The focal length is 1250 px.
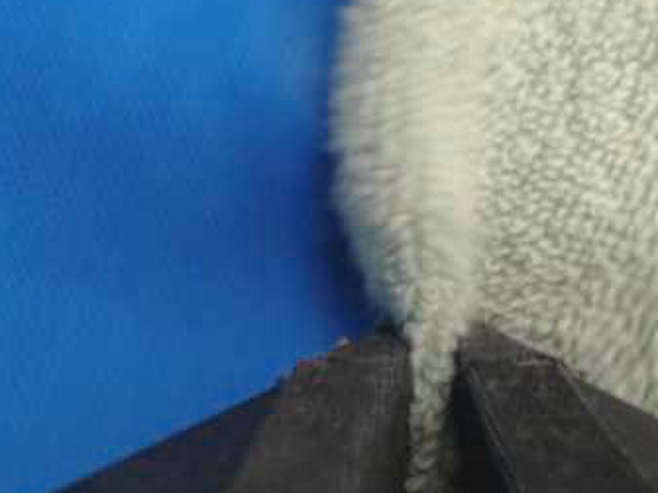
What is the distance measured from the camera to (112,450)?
6.23 inches

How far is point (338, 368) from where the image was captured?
129mm

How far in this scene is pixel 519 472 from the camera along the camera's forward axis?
3.98 inches

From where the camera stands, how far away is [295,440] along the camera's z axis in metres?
0.11

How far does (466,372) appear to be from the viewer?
137 millimetres

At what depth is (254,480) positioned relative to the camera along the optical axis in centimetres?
9.5

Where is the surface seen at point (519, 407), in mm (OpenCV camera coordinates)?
(19, 16, 123)

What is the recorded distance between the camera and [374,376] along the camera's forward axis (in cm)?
12.5

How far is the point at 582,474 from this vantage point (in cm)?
9.9

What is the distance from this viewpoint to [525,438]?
111 mm
